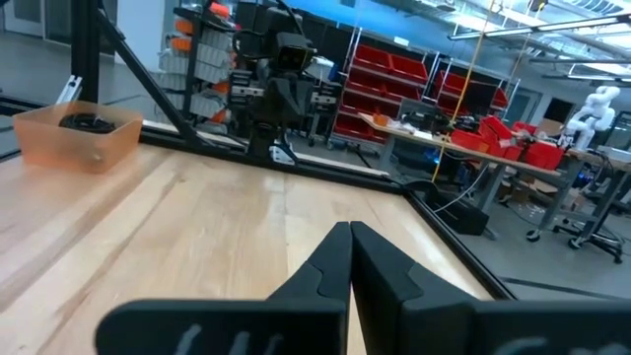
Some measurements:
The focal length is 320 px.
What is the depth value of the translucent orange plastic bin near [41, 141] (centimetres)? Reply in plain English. I'd say 45.8 centimeters.
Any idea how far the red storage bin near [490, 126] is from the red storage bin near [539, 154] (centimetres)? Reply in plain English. About 48.5 centimeters apart.
